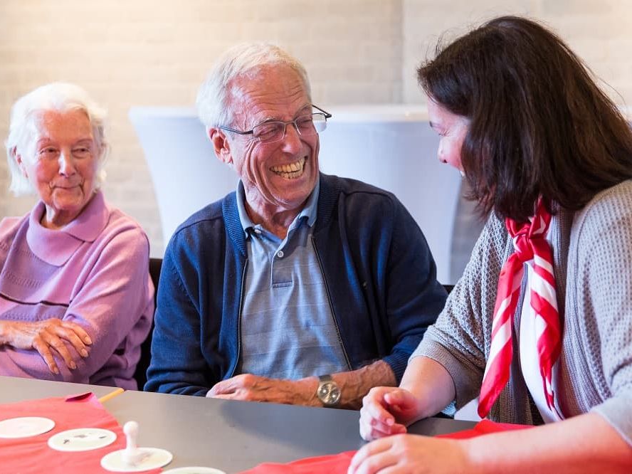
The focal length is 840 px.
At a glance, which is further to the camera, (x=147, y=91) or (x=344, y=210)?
(x=147, y=91)

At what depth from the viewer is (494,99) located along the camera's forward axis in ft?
3.78

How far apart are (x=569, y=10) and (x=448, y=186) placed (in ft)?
3.50

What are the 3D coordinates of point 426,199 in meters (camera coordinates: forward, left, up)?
(3.08, -0.41, 0.14)

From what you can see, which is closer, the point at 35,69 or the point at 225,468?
the point at 225,468

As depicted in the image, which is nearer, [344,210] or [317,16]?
[344,210]

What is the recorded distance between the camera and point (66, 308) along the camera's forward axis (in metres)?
2.03

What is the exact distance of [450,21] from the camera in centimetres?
378

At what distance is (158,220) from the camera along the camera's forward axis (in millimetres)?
4410

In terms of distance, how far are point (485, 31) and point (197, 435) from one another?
72cm

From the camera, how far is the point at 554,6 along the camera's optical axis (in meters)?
3.56

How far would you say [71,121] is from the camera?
2.20 meters

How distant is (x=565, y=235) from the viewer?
1.20 m

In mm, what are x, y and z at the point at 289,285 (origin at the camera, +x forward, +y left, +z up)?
(1767, 56, -101)

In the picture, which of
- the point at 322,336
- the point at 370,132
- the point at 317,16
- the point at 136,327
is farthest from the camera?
the point at 317,16

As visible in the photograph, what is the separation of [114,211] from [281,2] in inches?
88.3

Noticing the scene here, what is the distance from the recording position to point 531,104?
1129 mm

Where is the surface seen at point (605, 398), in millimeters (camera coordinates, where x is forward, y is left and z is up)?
(1160, -402, -225)

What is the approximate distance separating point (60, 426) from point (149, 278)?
920 mm

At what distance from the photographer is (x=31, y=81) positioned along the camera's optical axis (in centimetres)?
455

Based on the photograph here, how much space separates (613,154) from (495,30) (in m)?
0.24

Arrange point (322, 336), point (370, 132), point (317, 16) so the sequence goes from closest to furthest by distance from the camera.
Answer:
point (322, 336) < point (370, 132) < point (317, 16)

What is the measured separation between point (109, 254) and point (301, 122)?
596 millimetres
